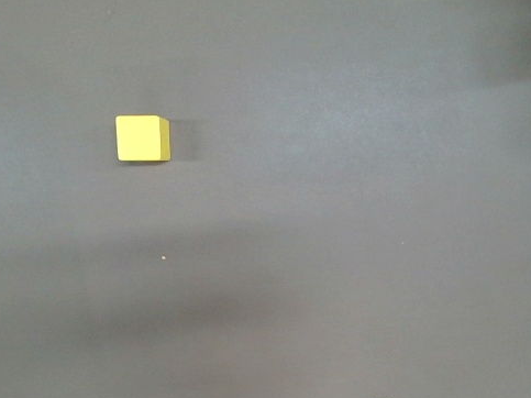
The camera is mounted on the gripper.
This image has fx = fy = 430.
(1) For a two-finger grasp, how wide is the small bright yellow cube at [141, 134]? [cm] Round it.
Solution: 6 cm
(2) what depth is the small bright yellow cube at [141, 134] at
[cm] Round it.
Solution: 48 cm
